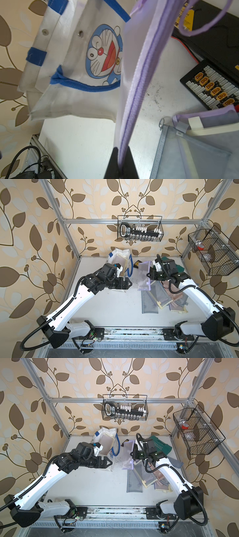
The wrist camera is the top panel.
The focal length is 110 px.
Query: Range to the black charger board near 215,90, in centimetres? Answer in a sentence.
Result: I'd say 22.9cm.
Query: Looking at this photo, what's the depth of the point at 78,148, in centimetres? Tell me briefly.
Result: Depth: 44.7cm.
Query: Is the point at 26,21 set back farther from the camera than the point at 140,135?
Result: Yes
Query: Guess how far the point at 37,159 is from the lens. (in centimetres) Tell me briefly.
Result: Estimated at 60.2cm.
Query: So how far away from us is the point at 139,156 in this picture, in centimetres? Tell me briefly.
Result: 30.4cm or so.
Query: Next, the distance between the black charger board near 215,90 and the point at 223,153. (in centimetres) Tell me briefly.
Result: 11.2cm
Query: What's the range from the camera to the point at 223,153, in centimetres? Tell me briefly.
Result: Estimated at 21.2cm.
